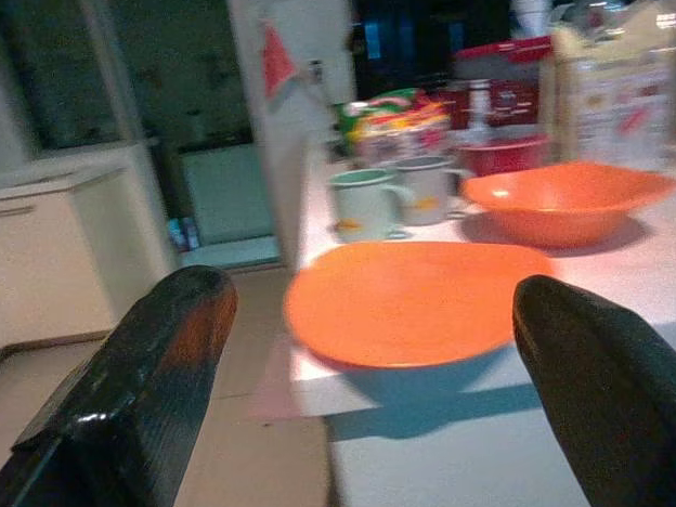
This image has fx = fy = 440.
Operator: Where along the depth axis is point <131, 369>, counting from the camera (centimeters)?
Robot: approximately 6.2 cm
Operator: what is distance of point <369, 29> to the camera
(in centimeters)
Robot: approximately 77.3 cm
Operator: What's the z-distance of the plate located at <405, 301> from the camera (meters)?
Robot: approximately 0.375 m
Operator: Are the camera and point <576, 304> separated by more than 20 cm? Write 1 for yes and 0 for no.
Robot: 0
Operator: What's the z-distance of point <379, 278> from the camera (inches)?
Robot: approximately 16.4 in
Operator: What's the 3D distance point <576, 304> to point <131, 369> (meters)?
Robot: approximately 0.075 m
